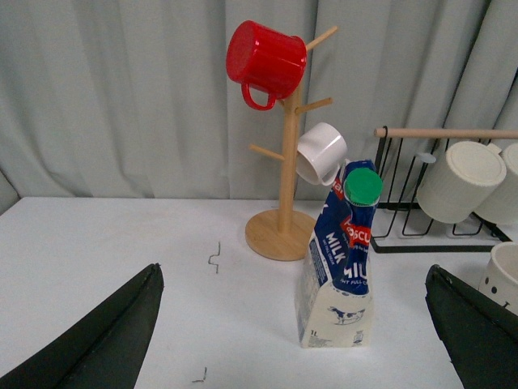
how far ahead of the gripper tips is the small white cup at (322, 146) along its axis
359 mm.
How far across, left or right, is the green cap from the jaws?
79 mm right.
Horizontal alignment with the small white cup at (322, 146) requires moving which way, left or right?
Right.
how far ahead along the gripper direction is the green cap
161 mm.
